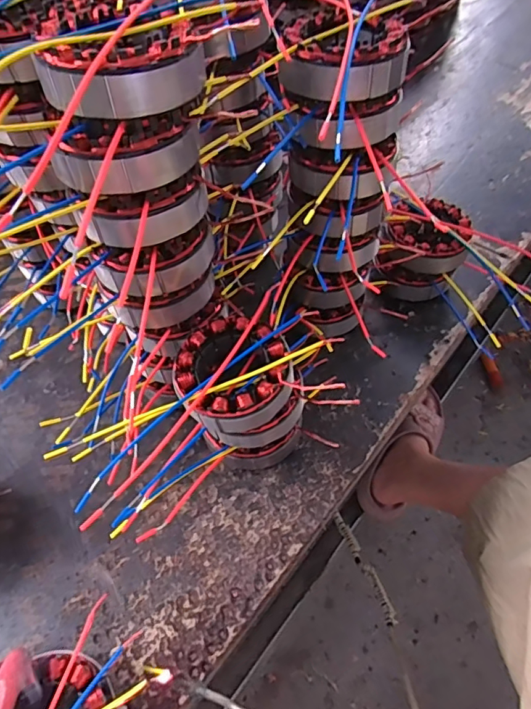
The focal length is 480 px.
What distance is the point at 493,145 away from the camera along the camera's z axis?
26.84 inches

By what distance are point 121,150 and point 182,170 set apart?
41 millimetres

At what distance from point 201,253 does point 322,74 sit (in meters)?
0.140

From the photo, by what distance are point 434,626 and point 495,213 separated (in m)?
0.677

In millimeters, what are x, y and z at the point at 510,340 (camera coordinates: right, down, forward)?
(569, -32, 1094)

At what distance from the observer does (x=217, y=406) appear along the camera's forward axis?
0.333 metres

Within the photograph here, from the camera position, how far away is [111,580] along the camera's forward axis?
0.372m

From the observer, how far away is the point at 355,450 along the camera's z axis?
16.53 inches

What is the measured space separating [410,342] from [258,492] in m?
0.218

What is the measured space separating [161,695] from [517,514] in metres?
0.406

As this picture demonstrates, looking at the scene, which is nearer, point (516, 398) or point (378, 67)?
point (378, 67)

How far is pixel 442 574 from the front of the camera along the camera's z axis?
852 mm

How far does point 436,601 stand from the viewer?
832 mm

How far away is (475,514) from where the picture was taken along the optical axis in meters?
0.583

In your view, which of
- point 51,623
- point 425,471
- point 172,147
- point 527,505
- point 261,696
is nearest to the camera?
point 172,147

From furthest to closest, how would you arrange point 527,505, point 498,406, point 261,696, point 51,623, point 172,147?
point 498,406 > point 261,696 > point 527,505 > point 51,623 > point 172,147

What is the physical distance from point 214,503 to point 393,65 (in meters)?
0.350

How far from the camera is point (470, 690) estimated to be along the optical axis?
2.478 feet

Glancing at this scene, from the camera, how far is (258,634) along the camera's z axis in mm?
686

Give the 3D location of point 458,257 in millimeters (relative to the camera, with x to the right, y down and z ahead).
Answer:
(194, -98, 474)

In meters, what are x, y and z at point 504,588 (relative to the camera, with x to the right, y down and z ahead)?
(0.249, 0.244, 0.495)

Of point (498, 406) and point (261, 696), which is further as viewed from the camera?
point (498, 406)

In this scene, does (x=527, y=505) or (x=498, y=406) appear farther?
(x=498, y=406)
